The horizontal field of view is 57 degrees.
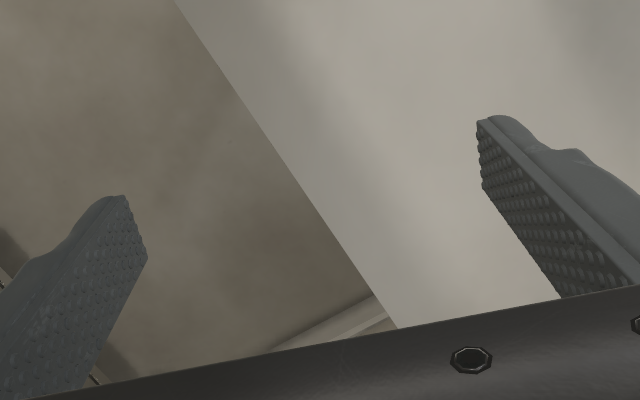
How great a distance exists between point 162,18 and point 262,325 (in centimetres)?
75.2

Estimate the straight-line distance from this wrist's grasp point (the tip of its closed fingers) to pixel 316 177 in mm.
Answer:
256

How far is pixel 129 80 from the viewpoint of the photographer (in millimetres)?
1206

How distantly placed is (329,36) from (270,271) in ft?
3.40

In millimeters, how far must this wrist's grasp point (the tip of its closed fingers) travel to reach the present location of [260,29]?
243

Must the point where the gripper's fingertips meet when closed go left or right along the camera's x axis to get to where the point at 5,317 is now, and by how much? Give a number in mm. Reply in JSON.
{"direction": "left", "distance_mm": 62}

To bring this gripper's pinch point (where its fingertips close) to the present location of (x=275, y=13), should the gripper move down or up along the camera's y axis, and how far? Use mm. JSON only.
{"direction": "up", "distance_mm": 123}

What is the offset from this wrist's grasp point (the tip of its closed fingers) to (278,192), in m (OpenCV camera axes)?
(-0.088, -0.014, 1.125)

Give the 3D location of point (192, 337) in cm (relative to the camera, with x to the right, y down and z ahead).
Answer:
(-31.9, 34.4, 146.1)

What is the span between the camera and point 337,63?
408mm

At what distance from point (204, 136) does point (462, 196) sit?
89.3 centimetres

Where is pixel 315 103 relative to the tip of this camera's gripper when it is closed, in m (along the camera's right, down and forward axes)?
(0.002, -0.067, 0.233)

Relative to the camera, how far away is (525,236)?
146 millimetres

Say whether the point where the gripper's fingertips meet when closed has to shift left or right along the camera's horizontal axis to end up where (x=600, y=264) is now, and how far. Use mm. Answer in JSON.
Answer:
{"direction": "right", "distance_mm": 54}

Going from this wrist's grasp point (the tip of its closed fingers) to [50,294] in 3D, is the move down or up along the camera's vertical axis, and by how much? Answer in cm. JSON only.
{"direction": "down", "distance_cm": 2.4}

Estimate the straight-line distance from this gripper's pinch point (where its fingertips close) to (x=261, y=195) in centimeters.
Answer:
113.4

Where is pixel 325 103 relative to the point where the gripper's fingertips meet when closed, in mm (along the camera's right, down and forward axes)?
(9, -67, 233)

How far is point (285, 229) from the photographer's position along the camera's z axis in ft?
4.42

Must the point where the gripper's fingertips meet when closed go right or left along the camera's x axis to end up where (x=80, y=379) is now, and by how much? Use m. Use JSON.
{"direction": "left", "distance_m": 0.051}

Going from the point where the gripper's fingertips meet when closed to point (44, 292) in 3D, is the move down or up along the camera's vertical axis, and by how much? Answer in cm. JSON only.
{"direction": "down", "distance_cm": 2.4}
